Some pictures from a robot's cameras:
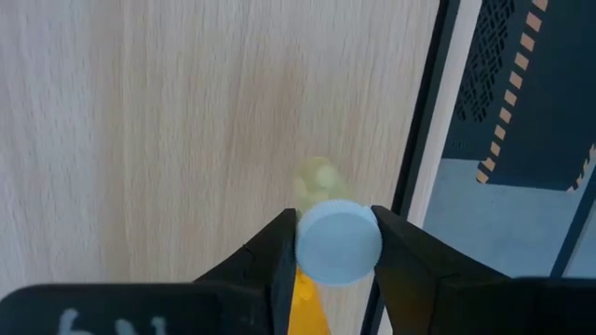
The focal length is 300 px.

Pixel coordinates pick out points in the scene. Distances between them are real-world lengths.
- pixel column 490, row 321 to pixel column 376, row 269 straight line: 4.8 centimetres.
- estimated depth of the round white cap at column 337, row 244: 8.4 centimetres.
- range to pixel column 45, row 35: 11.3 centimetres.
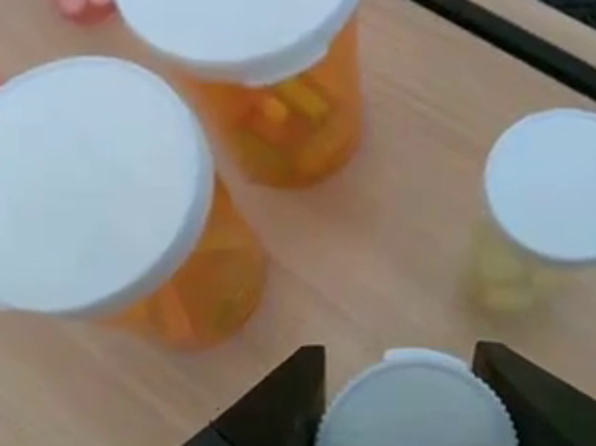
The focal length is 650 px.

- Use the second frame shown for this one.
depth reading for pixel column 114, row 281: 10.0 centimetres.
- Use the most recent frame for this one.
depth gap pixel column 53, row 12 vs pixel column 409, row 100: 2.7 centimetres.
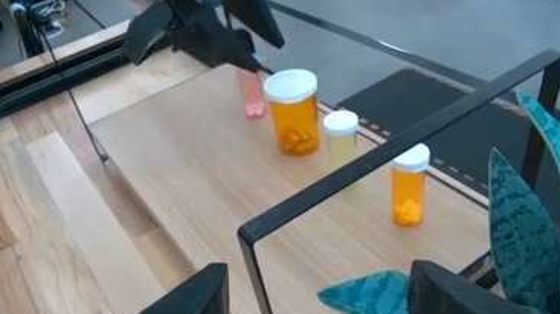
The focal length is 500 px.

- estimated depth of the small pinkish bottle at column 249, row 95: 50.6 centimetres.
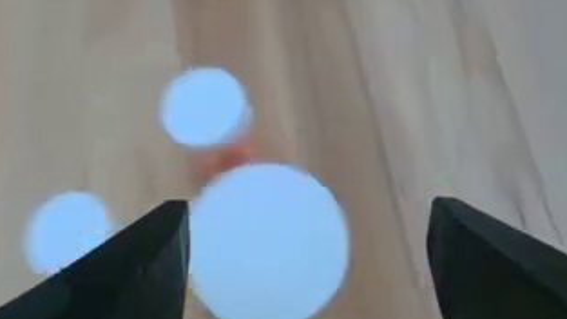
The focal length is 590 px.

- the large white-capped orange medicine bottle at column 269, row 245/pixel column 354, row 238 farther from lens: Pixel column 354, row 238.
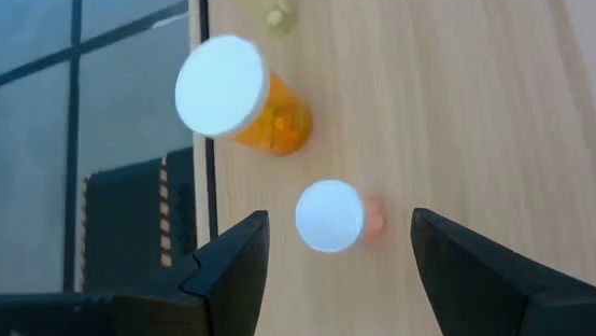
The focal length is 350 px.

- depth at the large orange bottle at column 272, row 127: 16.8 centimetres.
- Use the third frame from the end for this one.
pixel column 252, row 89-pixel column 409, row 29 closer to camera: Pixel column 252, row 89.
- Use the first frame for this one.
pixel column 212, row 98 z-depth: 12.8 centimetres.
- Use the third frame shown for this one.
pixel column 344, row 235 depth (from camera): 36.7 centimetres.
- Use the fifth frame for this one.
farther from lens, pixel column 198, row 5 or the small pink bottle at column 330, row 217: Pixel column 198, row 5.
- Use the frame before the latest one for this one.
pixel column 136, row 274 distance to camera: 7.4 centimetres.
